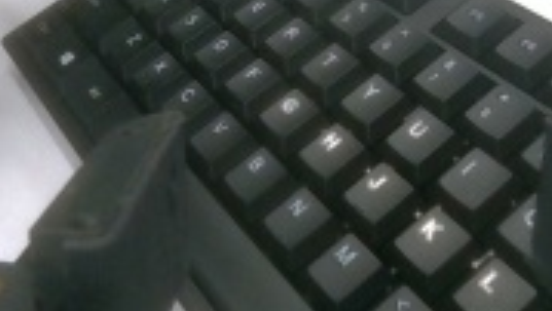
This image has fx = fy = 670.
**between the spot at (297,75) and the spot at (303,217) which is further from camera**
The spot at (297,75).

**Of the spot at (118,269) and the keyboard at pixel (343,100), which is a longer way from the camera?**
The keyboard at pixel (343,100).

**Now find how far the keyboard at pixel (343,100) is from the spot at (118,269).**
4.8 inches.

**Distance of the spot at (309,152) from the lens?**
7.1 inches.

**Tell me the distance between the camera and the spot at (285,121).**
7.4 inches.

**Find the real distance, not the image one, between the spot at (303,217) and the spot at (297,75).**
2.0 inches.

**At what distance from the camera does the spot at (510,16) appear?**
7.5 inches.

